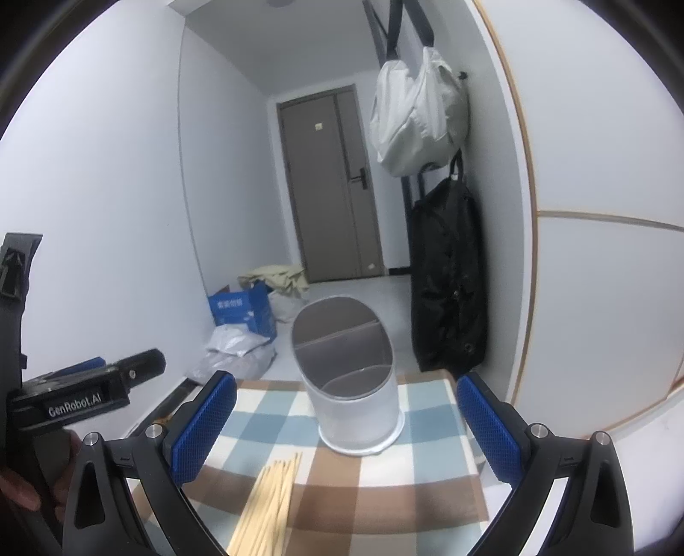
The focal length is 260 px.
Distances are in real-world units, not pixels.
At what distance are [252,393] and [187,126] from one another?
1.52 metres

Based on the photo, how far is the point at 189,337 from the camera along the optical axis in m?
1.13

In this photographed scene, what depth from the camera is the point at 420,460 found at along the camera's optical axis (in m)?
0.25

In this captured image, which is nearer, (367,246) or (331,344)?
(331,344)

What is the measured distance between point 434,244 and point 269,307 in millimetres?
1238

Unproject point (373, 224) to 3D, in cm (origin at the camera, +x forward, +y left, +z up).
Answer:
(237.7, -23.3, 66.4)

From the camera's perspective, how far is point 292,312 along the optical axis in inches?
65.97

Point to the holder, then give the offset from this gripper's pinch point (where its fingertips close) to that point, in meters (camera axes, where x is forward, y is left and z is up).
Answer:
[353, 377], offset (0.135, -0.004, -0.048)

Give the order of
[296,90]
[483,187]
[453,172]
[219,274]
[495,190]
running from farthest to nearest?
[296,90] > [219,274] > [453,172] > [483,187] > [495,190]

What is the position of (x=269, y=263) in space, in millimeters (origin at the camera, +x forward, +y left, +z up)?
(2092, 656, 265)

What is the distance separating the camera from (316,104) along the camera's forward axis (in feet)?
6.66

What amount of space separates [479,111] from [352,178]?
2081 millimetres

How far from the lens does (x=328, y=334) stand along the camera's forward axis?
30.6 centimetres

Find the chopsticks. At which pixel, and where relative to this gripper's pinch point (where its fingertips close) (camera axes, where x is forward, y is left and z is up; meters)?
(269,501), offset (0.083, 0.087, -0.187)

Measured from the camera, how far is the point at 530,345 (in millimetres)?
341

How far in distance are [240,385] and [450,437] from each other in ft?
1.22

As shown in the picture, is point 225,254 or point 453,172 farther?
point 225,254

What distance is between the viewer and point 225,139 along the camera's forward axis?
1463mm

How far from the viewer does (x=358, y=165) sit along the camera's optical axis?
220.5cm
